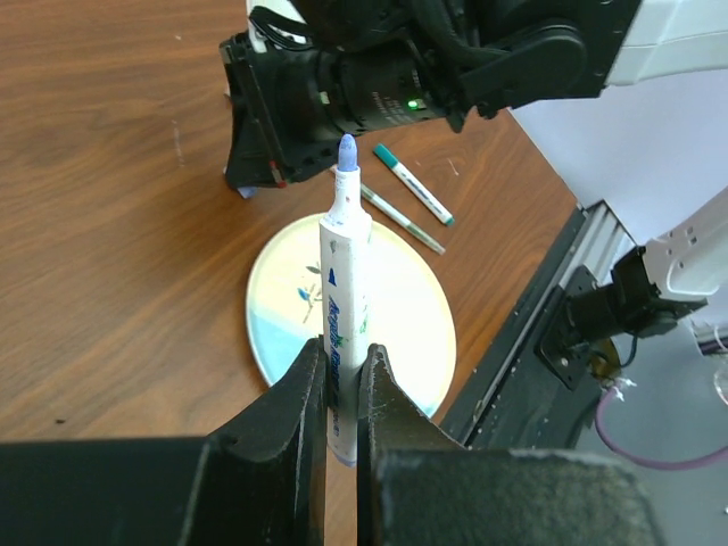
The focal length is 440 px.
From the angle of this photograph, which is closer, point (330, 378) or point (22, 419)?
point (330, 378)

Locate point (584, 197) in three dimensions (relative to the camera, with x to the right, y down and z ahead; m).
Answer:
(0.380, -0.142, 0.788)

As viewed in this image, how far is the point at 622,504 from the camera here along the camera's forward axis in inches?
1.29

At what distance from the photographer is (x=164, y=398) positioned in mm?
294

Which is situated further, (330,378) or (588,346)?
(588,346)

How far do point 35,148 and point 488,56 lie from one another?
309 millimetres

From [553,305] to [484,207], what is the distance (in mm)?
155

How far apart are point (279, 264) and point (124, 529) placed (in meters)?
0.342

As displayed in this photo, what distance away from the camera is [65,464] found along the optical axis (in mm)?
33

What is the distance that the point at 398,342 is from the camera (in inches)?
16.03

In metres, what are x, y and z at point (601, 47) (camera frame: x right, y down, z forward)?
(0.107, -0.107, 0.204)

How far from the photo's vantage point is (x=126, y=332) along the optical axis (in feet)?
0.973

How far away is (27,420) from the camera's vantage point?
25.2 cm

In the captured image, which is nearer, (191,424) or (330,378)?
(330,378)

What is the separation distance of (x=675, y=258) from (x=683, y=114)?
350 millimetres

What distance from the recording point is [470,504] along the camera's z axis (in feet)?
0.114

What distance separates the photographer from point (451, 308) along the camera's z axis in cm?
47.4

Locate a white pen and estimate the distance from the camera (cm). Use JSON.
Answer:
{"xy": [345, 283], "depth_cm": 11.2}
